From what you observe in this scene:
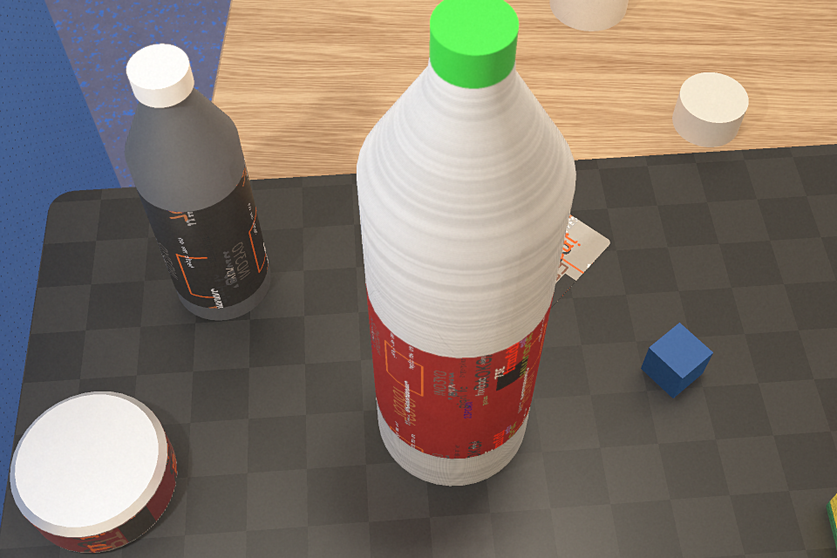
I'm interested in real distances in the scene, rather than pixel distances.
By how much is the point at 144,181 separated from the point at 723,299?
36.2 centimetres

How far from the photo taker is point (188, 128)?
0.51 metres

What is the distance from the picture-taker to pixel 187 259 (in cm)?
58.2

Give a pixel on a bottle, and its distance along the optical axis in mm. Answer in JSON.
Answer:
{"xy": [461, 248], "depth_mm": 381}

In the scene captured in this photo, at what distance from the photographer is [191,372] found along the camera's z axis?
2.032 feet

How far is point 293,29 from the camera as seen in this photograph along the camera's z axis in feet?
2.56

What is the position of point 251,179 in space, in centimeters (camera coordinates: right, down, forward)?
(-11.5, -6.9, 70.1)

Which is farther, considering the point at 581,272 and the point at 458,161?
the point at 581,272

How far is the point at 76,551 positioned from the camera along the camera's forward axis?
1.821 ft

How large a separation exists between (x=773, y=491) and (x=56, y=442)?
0.40m

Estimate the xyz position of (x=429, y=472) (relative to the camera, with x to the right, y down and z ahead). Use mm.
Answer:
(6, 108, 568)

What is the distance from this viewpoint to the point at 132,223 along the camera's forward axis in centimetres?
68.0

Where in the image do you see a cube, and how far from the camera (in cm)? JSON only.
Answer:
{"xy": [676, 360], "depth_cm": 59.3}

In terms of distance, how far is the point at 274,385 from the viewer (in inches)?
24.19

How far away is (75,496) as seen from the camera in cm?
54.1

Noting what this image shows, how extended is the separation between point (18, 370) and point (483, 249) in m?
0.71

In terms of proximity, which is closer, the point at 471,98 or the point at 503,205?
the point at 471,98

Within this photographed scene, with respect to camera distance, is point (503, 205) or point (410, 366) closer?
point (503, 205)

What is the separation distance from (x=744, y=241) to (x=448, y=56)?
0.39m
